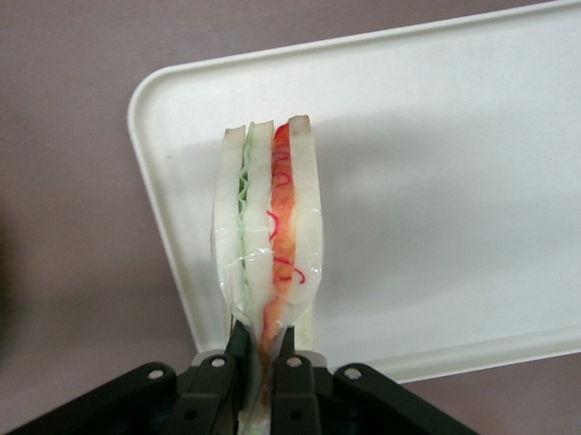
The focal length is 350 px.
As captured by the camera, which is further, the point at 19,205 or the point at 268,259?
the point at 19,205

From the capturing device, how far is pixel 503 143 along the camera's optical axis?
24.3 cm

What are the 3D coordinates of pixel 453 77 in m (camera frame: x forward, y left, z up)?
(0.227, -0.104, 0.094)

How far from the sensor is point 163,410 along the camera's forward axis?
0.346 ft

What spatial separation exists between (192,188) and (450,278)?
0.208 metres

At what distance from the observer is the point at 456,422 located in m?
0.089

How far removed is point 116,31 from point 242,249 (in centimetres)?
16.6

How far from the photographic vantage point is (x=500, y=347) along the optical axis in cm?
30.2

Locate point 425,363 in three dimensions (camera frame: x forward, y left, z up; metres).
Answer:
(0.300, -0.113, -0.121)

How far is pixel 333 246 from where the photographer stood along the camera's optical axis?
0.261m

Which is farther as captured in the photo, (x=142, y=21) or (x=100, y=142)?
(x=100, y=142)

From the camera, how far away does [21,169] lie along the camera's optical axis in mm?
231

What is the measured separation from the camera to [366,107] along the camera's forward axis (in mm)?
230

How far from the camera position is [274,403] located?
0.297 ft

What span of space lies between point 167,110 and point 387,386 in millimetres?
199

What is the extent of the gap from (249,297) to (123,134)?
0.157 metres

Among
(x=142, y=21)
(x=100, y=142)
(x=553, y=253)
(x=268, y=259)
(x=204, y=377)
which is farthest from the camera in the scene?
(x=553, y=253)

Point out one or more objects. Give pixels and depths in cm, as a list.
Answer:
- sandwich (269,226): 14.2 cm
